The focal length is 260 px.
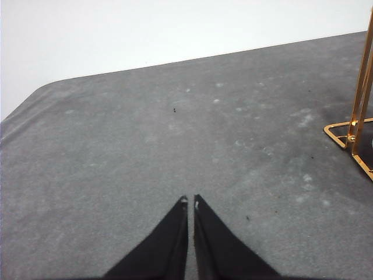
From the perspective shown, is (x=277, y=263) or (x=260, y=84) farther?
(x=260, y=84)

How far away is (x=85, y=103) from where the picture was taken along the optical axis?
546 mm

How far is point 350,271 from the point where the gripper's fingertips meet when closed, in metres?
0.161

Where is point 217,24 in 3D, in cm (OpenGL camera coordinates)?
(6.4, 28.6, -65.5)

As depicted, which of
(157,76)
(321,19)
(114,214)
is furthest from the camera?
(321,19)

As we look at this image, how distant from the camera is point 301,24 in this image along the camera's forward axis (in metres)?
0.665

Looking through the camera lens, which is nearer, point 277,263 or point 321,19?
point 277,263

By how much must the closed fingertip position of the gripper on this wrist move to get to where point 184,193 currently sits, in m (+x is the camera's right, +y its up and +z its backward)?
(-0.008, -0.029, -0.171)

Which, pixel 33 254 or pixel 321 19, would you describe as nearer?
pixel 33 254

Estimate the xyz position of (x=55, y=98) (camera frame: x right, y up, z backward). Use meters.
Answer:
(-0.302, 0.092, -0.592)

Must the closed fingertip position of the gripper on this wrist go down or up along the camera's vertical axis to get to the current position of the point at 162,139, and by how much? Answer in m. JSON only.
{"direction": "up", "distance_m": 0.031}

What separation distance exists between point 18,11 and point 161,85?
38.9 centimetres

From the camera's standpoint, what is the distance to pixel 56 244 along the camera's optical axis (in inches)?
10.29

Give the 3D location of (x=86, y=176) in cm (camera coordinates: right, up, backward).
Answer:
(-13.5, -4.7, -34.3)

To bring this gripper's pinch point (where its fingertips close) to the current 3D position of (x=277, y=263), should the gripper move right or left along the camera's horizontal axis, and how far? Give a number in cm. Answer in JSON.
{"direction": "right", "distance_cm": 6.9}

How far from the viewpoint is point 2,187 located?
0.347 meters

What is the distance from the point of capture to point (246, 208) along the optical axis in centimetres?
26.6

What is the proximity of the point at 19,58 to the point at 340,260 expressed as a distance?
77.8 centimetres

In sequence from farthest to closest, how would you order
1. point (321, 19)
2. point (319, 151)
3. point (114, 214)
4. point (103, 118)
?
1. point (321, 19)
2. point (103, 118)
3. point (319, 151)
4. point (114, 214)

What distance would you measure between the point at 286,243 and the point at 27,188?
0.313 m

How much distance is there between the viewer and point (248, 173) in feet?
1.008

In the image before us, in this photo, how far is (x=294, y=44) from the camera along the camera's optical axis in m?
0.667

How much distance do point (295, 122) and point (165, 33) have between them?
42.6 centimetres

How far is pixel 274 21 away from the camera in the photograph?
2.162 ft

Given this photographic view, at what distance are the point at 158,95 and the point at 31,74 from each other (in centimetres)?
39.2

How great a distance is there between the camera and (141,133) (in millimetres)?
416

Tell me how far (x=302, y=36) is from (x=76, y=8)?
21.96 inches
